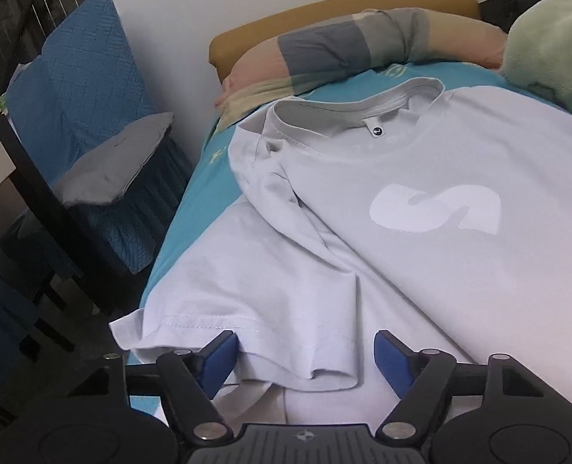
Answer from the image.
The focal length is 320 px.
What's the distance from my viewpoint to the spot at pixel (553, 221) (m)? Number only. 0.164
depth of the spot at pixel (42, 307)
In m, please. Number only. 1.154
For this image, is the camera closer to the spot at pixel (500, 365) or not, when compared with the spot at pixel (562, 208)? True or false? True.
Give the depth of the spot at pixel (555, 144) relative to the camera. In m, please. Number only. 0.223
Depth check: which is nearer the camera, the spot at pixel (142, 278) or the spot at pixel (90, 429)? spot at pixel (90, 429)
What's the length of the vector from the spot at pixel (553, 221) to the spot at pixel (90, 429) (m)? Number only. 0.255
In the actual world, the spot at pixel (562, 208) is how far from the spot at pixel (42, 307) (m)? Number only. 1.690
